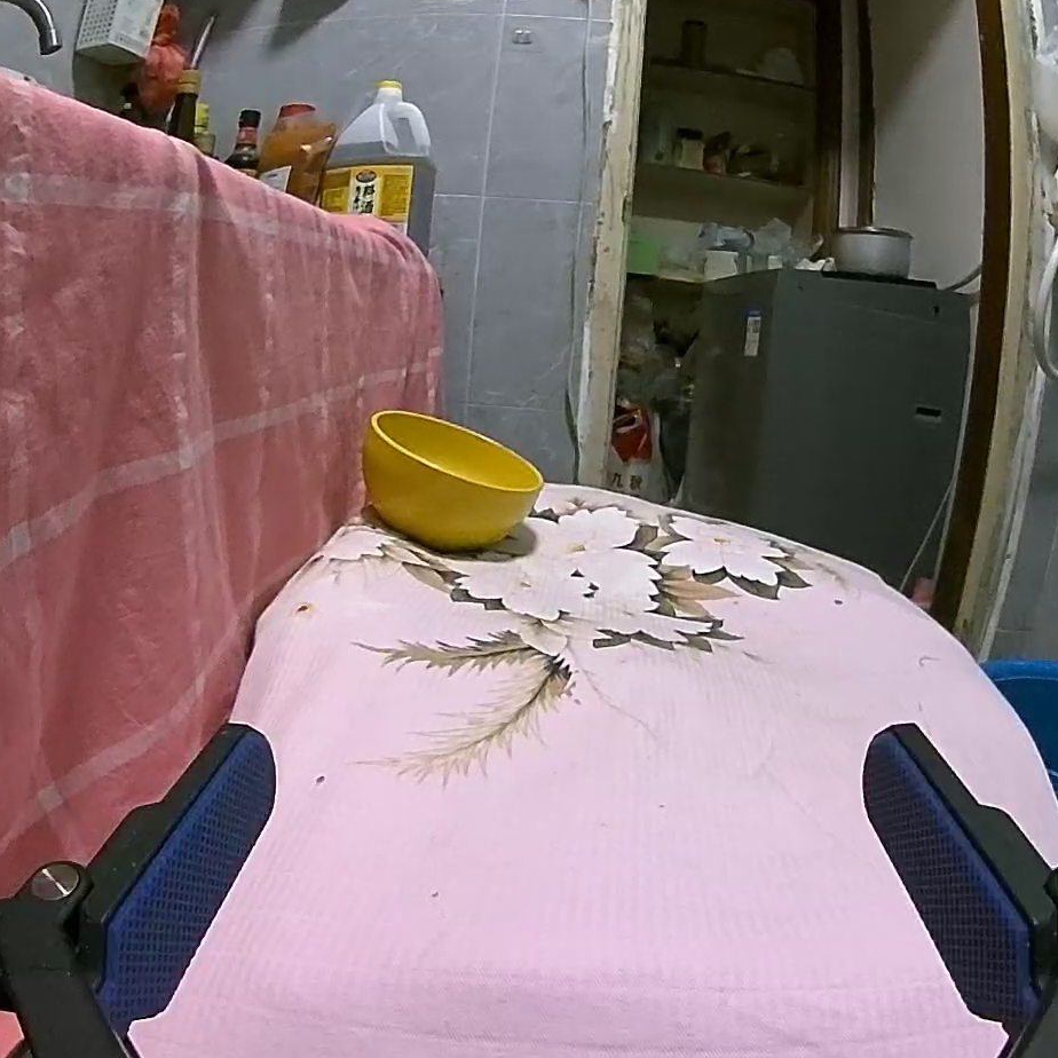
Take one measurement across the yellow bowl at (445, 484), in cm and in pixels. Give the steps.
True size ≈ 12.0 cm
Edge pixels: (363, 452), (522, 518)
Size in pixels = √((522 - 363)² + (518 - 452)²) = 172 px
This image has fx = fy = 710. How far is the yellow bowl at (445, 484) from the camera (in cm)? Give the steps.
Distance = focal length × true size / size in pixels = 710 × 12.0 / 172 = 49.5 cm
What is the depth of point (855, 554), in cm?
141.8
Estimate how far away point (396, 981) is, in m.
0.163
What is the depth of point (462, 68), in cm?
83.1
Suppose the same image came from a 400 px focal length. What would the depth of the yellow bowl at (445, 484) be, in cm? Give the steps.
Distance = focal length × true size / size in pixels = 400 × 12.0 / 172 = 27.9 cm
